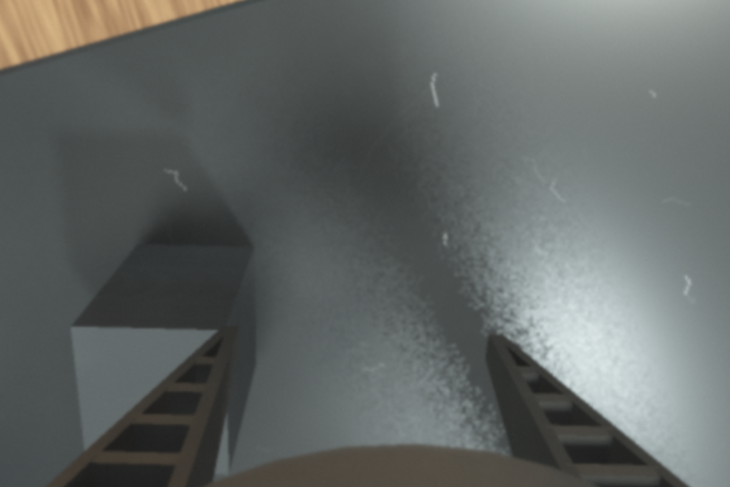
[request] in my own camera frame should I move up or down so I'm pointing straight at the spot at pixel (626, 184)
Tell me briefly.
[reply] In the picture, up.
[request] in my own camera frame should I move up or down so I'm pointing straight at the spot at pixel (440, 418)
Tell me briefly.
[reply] In the picture, down.
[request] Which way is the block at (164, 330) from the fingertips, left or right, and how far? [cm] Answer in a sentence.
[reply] My estimate is 4.9 centimeters left.
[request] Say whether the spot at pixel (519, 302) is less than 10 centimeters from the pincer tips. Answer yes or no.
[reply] yes
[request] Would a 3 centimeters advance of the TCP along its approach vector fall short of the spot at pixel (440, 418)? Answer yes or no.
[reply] yes
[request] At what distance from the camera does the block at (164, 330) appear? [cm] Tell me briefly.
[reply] Somewhere near 17.1 centimeters.
